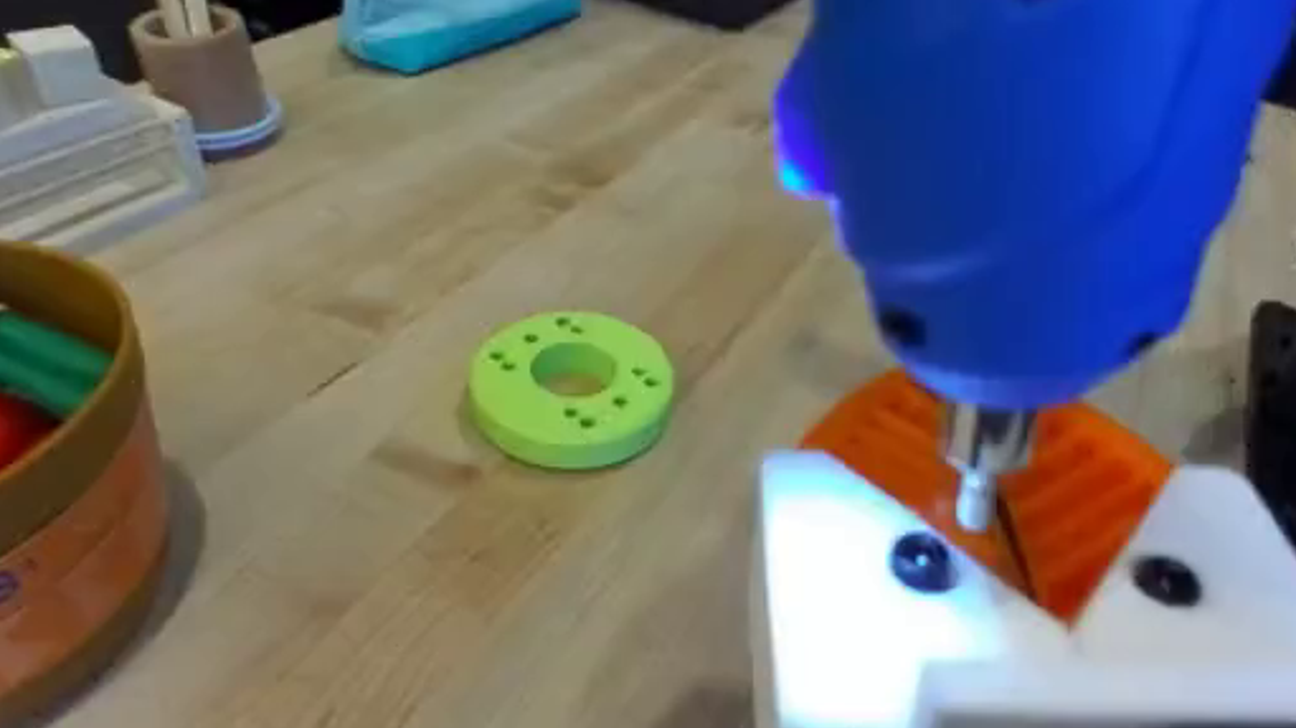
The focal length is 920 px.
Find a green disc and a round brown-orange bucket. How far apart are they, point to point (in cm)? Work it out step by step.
Green disc: at (566, 371), depth: about 42.0 cm
Round brown-orange bucket: at (39, 556), depth: about 24.3 cm
Offset across the image: about 11.9 cm
Depth offset = 42.0 - 24.3 = 17.7 cm
Total distance = sqrt(offset across the image^2 + depth offset^2) = sqrt(11.9^2 + 17.7^2) = 21.3 cm
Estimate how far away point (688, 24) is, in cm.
81.9
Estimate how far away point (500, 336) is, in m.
0.414
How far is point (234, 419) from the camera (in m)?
0.383
